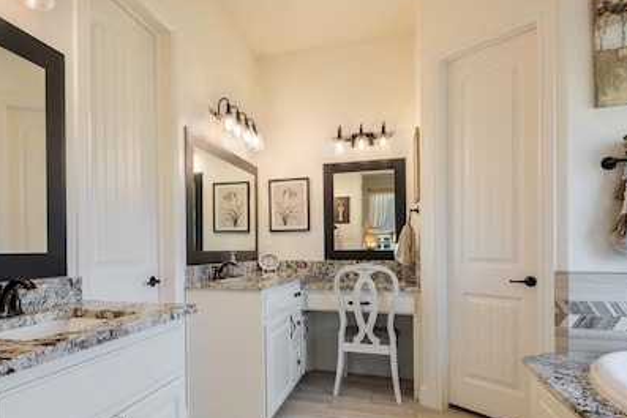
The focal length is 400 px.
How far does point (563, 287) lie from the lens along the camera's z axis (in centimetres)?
224

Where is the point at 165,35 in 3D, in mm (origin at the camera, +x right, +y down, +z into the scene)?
(-900, -1024, 2342)

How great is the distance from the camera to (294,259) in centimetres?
363

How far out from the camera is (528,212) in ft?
8.20

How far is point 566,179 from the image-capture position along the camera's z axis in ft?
7.48

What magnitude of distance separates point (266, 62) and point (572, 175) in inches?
105

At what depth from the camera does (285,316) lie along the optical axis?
256cm

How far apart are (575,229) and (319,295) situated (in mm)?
1561

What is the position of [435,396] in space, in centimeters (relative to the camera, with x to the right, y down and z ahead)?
(79, 127, 272)

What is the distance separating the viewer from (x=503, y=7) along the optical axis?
2632mm

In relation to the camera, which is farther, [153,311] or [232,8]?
[232,8]

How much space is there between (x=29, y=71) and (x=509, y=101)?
2.52m

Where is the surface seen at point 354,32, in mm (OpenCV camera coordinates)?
(293, -1459, 3590)

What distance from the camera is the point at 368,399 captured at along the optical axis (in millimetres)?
2817

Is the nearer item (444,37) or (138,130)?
(138,130)

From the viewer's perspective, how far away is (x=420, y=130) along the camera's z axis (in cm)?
295

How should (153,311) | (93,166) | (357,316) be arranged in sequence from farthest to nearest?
(357,316) > (93,166) > (153,311)

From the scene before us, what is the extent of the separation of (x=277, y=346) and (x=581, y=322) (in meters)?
1.58

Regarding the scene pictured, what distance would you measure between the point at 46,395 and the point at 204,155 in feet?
7.05

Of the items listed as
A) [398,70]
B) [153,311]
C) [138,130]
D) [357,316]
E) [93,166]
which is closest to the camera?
[153,311]

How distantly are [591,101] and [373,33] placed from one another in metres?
1.87

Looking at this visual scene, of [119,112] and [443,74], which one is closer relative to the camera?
[119,112]

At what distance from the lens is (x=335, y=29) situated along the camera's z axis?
3.51 metres
